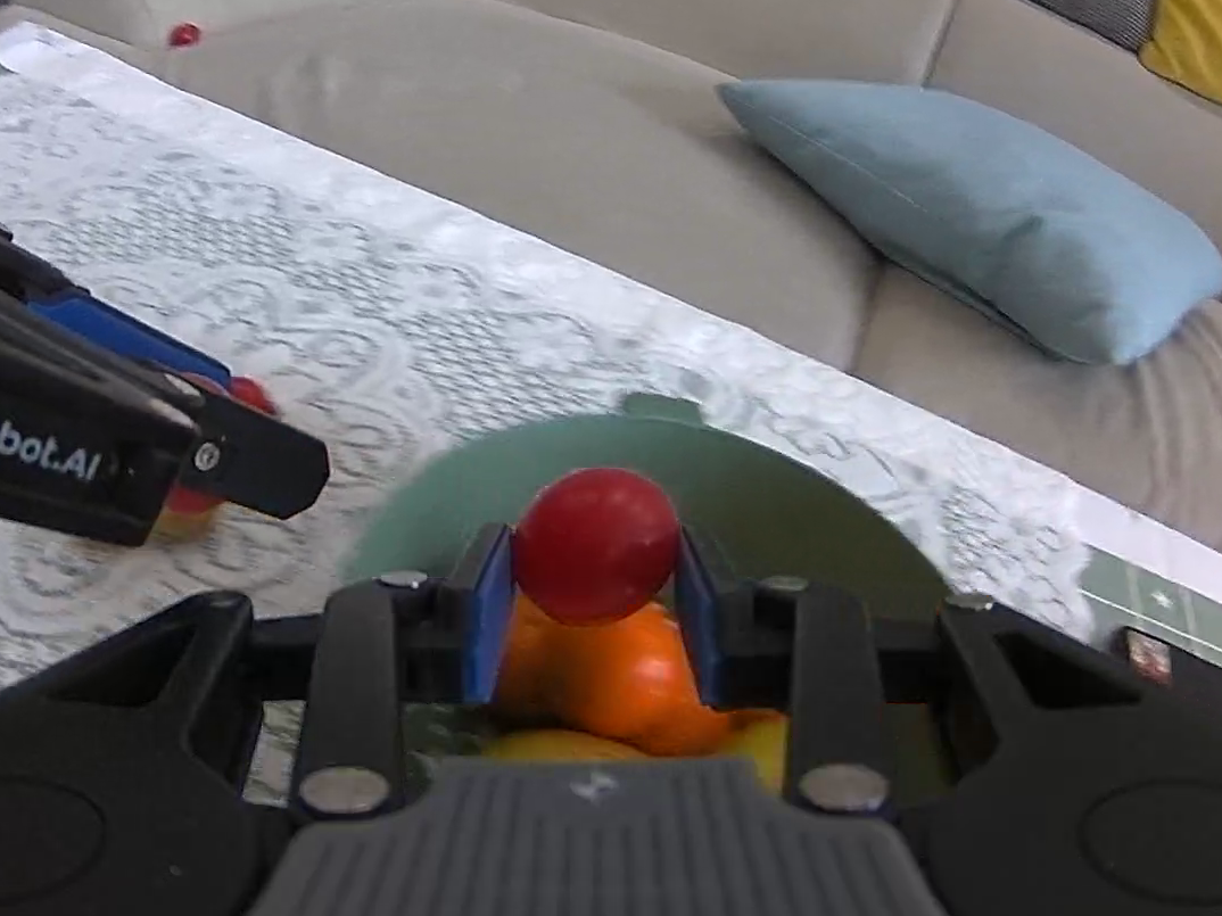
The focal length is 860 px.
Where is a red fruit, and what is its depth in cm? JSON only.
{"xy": [599, 538], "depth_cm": 13.6}
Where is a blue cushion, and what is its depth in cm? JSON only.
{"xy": [965, 194], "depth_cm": 64.3}
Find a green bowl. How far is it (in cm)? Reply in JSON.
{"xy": [769, 512], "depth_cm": 30.0}
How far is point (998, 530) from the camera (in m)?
0.433
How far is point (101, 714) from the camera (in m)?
0.059
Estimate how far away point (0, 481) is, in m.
0.077
